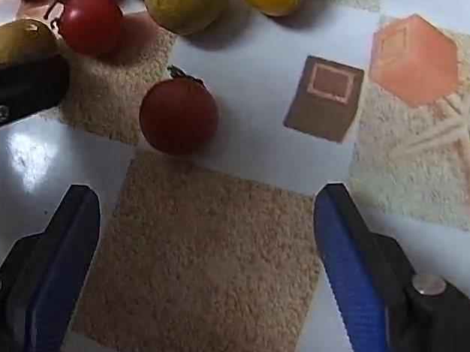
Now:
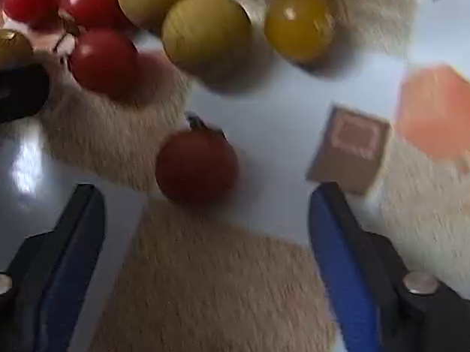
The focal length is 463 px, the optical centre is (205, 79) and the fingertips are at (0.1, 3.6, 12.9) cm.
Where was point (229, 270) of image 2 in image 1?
[213, 215]
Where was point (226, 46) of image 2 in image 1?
[203, 3]
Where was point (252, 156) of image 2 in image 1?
[231, 104]
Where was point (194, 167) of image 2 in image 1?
[176, 116]
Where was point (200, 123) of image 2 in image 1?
[181, 75]
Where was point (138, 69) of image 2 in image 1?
[123, 29]
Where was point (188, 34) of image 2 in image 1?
out of view
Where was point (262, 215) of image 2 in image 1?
[243, 161]
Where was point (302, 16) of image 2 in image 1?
out of view
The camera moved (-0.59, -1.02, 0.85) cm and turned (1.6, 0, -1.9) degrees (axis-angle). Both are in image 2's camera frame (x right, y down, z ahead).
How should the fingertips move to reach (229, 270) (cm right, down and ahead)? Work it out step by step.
Match in image 1: (213, 215)
Lens distortion: too large to triangulate
Depth ≈ 12.3 cm
Right of the camera ≈ 0.7 cm
Down from the camera ≈ 5.4 cm
From the fingertips = (right, down, depth) − fingertips = (0.7, 5.4, 12.3) − (0.1, 3.6, 12.9) = (0.6, 1.8, -0.6) cm
Between the fingers? maybe
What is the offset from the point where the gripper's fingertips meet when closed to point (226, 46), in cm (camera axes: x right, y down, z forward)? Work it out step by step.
Match in image 1: (203, 3)
Lens distortion: small
With the camera's turn undone = (203, 3) rotated by (-1.6, 0, 1.9) degrees = (205, 16)
Disparity in y = 16 − 46 = -30 px
Pixels from centre = 16 − 79 = -63 px
Depth = (focal length × move down − pixels from centre × move ahead) / disparity = (463 × (-1.02) − (-63) × 0.85) / (-30) = (-472.26 − (-53.55)) / (-30) = -418.71 / (-30) = 14.0 cm
Right of the camera = (x − centre x) × depth / focal length = (226 − 205) × 14.0 / 463 = 0.6 cm
Down from the camera = (y − centre y) × depth / focal length = (46 − 79) × 14.0 / 463 = -1.0 cm
From the fingertips = (right, down, depth) − fingertips = (0.6, -1.0, 14.0) − (0.1, 3.6, 12.9) = (0.5, -4.6, 1.1) cm
Between the fingers? no
